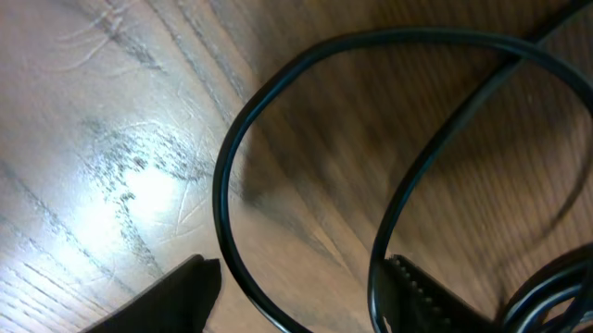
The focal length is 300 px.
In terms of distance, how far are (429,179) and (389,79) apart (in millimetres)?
46

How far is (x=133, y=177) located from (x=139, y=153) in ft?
0.033

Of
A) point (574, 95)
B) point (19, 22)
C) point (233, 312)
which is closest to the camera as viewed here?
point (19, 22)

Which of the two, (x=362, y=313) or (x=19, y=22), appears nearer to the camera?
(x=19, y=22)

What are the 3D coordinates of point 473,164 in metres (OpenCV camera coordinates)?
(0.071, -0.001, 0.120)

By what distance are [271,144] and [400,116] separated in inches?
1.89

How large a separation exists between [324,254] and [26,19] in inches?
5.11

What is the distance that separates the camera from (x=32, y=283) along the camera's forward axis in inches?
4.91

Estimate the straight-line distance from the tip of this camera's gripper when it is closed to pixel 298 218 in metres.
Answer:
0.031

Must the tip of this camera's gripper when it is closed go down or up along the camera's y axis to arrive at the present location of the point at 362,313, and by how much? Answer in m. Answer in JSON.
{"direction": "down", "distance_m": 0.041}

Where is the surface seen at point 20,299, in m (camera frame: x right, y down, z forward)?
(-0.119, 0.057, 0.128)

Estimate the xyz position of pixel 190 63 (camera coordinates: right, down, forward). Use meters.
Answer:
(-0.034, -0.033, 0.094)

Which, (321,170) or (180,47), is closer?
(180,47)

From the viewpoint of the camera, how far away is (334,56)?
0.098 metres

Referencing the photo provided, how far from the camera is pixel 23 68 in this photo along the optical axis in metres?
0.090

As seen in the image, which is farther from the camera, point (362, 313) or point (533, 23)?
point (362, 313)

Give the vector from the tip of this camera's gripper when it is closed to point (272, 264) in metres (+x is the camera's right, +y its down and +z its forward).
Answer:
(-0.010, 0.009, 0.037)

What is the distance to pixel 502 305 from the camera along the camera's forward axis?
0.161 metres

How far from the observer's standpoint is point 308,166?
11.4 centimetres

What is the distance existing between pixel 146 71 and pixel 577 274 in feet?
0.677

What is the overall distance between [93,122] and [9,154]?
0.103 feet

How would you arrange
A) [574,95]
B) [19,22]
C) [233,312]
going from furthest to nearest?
1. [233,312]
2. [574,95]
3. [19,22]

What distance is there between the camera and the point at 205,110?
10.1 centimetres

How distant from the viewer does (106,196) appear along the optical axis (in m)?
0.111

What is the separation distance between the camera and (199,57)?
9.4cm

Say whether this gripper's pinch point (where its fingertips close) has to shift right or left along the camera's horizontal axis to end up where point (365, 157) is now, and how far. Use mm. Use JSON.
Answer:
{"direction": "right", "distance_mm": 26}

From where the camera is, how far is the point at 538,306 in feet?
0.492
